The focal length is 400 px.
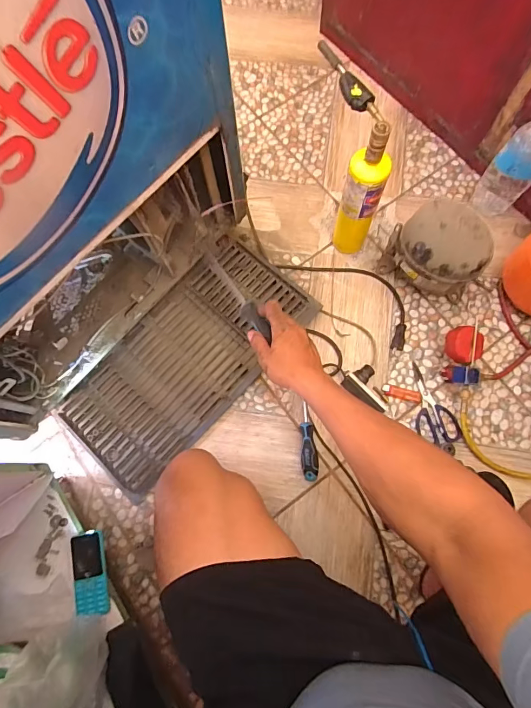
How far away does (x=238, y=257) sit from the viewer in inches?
35.56

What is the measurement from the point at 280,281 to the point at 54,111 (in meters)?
0.548

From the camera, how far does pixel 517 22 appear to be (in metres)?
0.692

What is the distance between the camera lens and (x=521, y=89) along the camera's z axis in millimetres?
760

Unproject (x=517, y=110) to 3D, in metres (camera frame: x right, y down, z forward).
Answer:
(0.497, -0.480, 0.789)

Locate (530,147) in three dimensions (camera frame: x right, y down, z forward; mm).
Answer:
(497, -387, 752)

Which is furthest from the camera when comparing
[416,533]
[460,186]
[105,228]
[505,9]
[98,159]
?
[460,186]

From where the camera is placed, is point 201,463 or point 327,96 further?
point 327,96

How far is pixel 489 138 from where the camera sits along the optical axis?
0.878m

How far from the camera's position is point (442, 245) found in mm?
737

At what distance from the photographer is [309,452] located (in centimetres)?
78.5

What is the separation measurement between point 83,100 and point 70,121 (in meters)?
0.024

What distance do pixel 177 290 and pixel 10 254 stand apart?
0.447 meters

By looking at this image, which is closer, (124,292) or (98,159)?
(98,159)

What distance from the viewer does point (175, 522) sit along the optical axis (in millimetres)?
548

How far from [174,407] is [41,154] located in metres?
0.525

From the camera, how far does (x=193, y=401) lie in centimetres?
82.4

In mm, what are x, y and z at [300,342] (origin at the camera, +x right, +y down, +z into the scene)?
(48, -16, 541)

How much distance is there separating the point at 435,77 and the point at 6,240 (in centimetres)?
94.8

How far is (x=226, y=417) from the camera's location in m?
0.834

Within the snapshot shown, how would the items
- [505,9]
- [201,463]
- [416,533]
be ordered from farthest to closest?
[505,9], [201,463], [416,533]

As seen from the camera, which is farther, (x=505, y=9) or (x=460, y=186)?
(x=460, y=186)

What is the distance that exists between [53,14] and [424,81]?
34.54 inches
